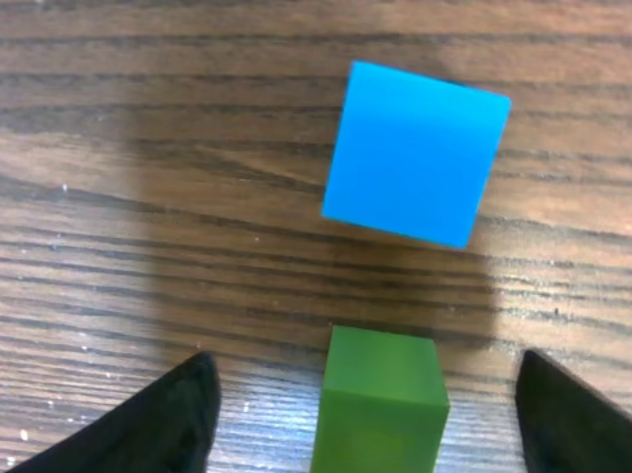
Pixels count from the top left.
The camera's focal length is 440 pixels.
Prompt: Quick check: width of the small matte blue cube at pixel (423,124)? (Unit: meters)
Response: about 0.026 meters

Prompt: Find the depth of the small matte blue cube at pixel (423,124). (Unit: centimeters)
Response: about 7.2 centimeters

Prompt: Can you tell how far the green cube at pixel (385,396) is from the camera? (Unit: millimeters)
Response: about 86 millimeters

